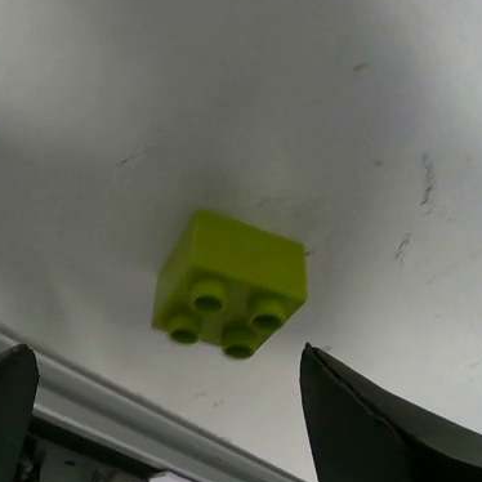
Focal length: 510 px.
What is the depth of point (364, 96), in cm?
10.2
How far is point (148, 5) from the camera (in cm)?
9.1
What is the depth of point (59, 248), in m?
0.148
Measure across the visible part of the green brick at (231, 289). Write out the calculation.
True span ≈ 3.5 cm
Opposite edges: (212, 343), (254, 227)
Span in pixels = √((254 - 212)² + (343 - 227)²) = 123 px
